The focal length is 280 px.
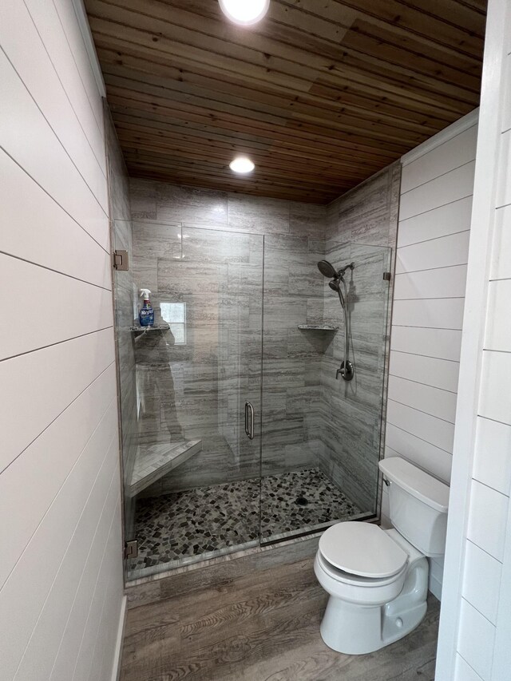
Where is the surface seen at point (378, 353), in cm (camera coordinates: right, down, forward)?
(93, 10, 210)

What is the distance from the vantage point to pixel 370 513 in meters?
2.16

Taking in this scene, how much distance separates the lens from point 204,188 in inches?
91.0

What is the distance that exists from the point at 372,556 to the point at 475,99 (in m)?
2.33

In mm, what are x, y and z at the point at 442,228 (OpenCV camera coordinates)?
(1091, -651, 1604)

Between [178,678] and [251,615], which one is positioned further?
[251,615]

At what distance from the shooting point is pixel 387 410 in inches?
79.4

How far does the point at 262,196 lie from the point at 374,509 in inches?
109

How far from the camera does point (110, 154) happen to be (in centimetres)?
140

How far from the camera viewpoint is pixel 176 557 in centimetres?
177

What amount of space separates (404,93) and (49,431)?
1.94 m

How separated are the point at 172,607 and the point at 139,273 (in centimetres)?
213

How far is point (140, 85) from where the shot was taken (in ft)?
4.17

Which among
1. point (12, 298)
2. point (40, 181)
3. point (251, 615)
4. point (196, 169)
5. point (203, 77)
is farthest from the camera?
point (196, 169)

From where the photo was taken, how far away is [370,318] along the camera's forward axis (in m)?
2.16

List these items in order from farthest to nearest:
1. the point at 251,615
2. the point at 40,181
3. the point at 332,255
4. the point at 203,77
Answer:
the point at 332,255
the point at 251,615
the point at 203,77
the point at 40,181

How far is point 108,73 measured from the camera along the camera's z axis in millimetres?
1203

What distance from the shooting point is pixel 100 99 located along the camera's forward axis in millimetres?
1232

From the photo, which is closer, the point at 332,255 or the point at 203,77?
the point at 203,77

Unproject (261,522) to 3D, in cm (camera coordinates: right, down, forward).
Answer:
(4, 135, 205)

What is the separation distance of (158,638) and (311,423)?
1744 millimetres

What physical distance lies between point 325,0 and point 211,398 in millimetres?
2294

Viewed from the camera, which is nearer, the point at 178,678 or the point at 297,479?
the point at 178,678
